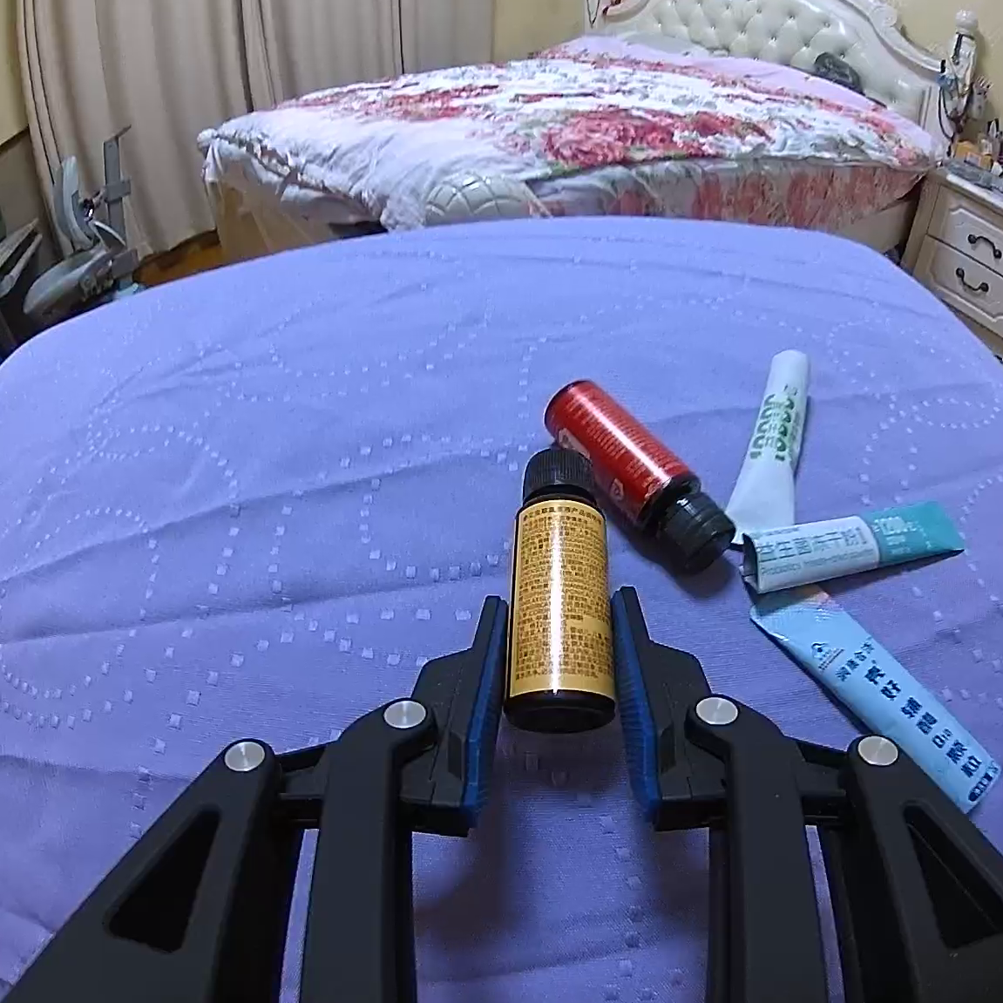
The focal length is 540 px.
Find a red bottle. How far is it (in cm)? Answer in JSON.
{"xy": [626, 461], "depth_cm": 15.7}
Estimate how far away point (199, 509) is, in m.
0.17
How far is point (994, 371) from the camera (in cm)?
22.8
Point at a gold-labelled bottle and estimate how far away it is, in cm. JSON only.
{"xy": [558, 609], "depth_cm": 10.7}
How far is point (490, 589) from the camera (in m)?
0.15
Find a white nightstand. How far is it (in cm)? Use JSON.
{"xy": [987, 260], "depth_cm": 115.3}
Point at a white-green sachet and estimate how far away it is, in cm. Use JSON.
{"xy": [769, 435], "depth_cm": 17.6}
